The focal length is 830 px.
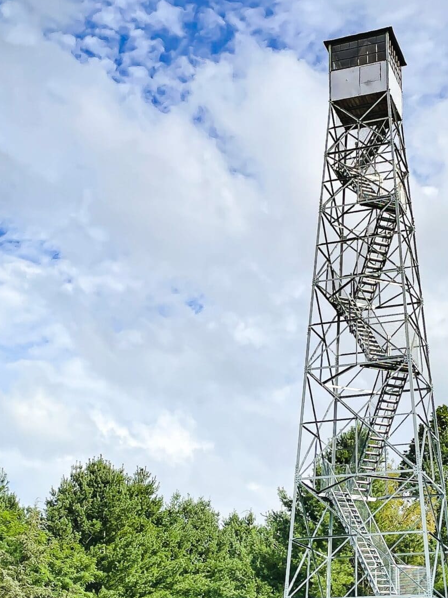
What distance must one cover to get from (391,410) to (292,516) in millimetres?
4269

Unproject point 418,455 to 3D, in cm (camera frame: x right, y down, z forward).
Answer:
(518, 418, 2182)

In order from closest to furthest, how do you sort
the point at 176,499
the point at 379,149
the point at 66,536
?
the point at 379,149, the point at 66,536, the point at 176,499

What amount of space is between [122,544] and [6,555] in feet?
40.7

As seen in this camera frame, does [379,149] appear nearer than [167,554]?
Yes

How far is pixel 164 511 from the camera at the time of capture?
177ft

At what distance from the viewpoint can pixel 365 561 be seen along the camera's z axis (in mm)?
21078

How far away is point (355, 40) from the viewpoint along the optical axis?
92.0ft

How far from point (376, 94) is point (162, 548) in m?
28.7

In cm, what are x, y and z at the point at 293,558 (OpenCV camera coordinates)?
(281, 1041, 3244)

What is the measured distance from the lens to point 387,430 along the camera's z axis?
24.0 meters

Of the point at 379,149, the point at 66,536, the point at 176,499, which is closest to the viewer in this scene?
the point at 379,149

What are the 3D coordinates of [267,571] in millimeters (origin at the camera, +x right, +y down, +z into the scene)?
(1842, 11401, 33830)

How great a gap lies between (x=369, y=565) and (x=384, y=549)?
84cm

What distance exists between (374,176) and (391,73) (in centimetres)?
350

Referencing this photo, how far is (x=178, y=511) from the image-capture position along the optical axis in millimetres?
61924

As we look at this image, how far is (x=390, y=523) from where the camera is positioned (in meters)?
36.3

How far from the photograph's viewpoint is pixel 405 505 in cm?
3676

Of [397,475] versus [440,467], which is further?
[397,475]

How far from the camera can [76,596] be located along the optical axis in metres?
26.6

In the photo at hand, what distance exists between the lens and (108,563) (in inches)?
1389

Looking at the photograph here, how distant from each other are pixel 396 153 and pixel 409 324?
565 cm

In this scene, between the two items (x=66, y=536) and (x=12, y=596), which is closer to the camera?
(x=12, y=596)
